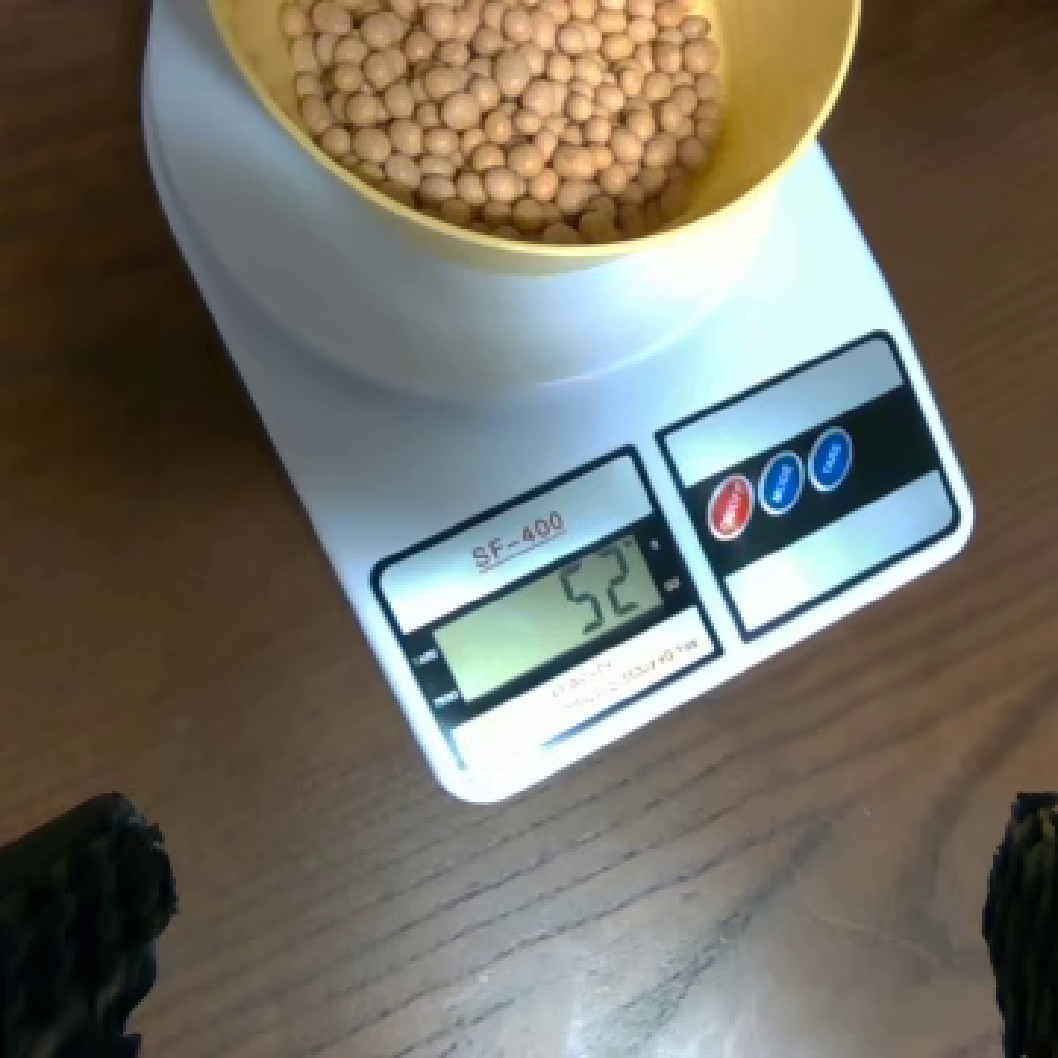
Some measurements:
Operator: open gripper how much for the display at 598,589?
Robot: The display at 598,589: about 1.8 cm.
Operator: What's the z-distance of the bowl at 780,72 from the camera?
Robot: I'd say 19.5 cm.
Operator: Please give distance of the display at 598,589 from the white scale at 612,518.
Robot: The distance is about 1.7 cm.
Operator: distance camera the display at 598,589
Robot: It's 22.6 cm away.
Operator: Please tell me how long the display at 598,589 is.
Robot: My estimate is 5.1 cm.
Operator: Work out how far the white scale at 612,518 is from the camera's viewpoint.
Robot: I'd say 22.5 cm.
